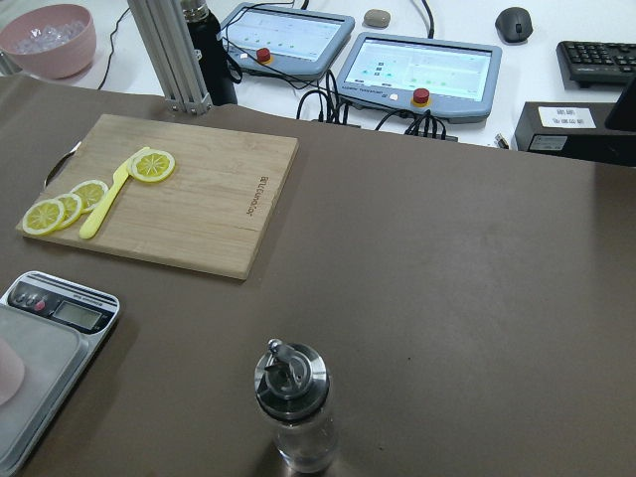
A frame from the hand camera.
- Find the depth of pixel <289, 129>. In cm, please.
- 71.2 cm
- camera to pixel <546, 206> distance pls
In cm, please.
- 59.4 cm
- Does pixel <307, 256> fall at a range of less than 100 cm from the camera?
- yes
